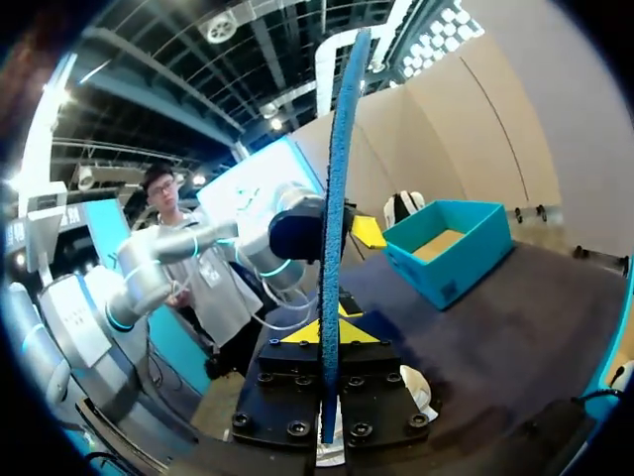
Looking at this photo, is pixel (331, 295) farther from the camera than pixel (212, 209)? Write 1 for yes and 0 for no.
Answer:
0
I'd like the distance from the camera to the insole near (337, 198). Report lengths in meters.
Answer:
0.08 metres
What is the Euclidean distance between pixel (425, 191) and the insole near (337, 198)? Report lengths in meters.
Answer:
2.27 metres
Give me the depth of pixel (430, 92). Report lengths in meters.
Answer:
1.59 metres
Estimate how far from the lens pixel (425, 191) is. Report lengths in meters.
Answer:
2.04 metres
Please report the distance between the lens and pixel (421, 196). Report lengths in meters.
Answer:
1.72 metres
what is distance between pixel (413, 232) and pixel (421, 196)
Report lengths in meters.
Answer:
1.13 metres
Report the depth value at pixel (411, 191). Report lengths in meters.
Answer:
2.03 metres
